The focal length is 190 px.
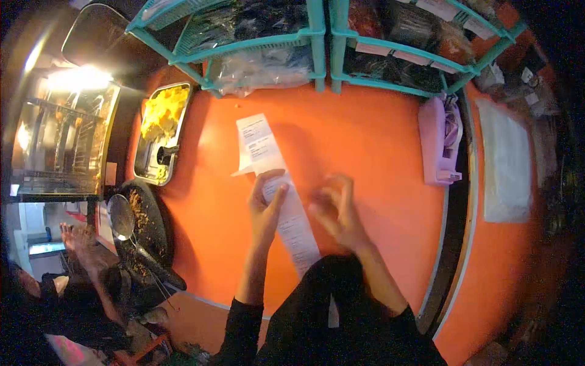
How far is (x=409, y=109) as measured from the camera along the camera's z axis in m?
0.36

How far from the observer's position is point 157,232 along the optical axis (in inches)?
17.03

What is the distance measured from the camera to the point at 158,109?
0.42m

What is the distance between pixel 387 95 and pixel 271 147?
306mm

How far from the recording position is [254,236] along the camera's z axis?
1.045 ft

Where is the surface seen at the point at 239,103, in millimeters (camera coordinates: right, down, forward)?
(-130, -213, 433)

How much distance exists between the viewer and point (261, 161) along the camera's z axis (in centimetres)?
36.6

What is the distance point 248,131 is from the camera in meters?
0.37

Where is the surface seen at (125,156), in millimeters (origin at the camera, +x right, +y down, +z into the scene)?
(-590, -108, 464)

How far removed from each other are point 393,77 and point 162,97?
65.5cm

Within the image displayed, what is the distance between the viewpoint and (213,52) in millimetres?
266

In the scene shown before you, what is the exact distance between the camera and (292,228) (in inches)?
14.03

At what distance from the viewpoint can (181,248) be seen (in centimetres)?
44.9

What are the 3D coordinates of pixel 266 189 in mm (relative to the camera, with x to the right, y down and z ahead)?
(-46, 4, 352)
